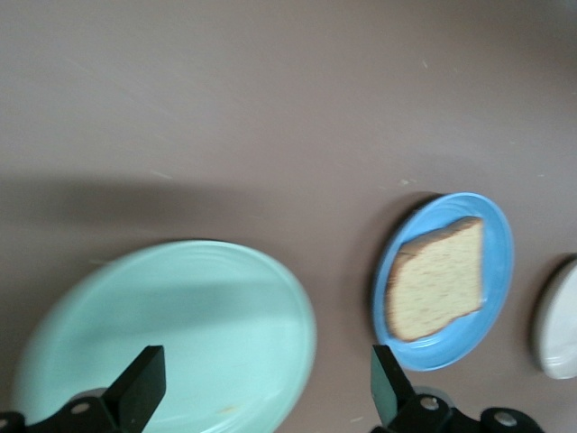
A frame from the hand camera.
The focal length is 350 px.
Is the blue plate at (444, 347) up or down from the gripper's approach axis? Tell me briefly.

Move the gripper down.

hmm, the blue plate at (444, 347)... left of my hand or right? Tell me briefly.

Right, judging by the image.

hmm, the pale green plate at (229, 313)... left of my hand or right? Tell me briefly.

Left, judging by the image.

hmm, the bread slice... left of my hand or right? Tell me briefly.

Right, judging by the image.

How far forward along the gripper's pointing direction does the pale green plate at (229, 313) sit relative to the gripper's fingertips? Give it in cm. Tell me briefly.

10.2 cm or so.

